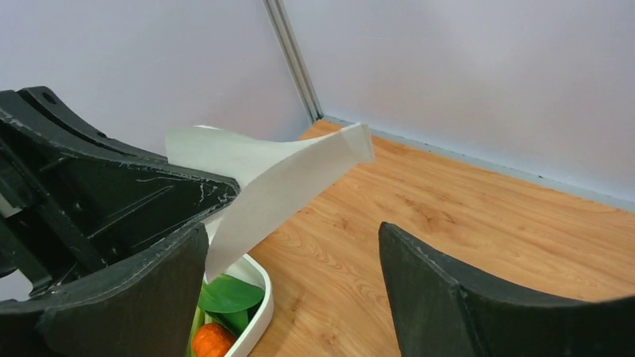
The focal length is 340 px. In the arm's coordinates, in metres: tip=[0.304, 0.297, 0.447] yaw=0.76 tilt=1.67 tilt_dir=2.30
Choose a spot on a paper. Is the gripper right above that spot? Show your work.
Paper: at (282, 172)
Where the gripper would land: below the image
Offset right in the image ~ 0.006 m
Offset up in the image ~ 0.019 m
Image right, in the arm's axes = (cos(yaw), sin(yaw)) = (cos(0.76), sin(0.76)) = (0.725, 0.689)
Image up, in the arm's axes = (-sin(yaw), cos(yaw)) = (-0.689, 0.725)
Move = offset right * image right + offset up * image up = 0.006 * (0.725, 0.689) + 0.019 * (-0.689, 0.725) = (-0.009, 0.018) m
Target = tip + move = (0.304, 0.297) + (-0.009, 0.018) = (0.295, 0.315) m
Length of the move = sqrt((-0.009)**2 + 0.018**2) = 0.02012 m
Lined up (within 0.02 m)? 0.02012 >= 0.02, so no
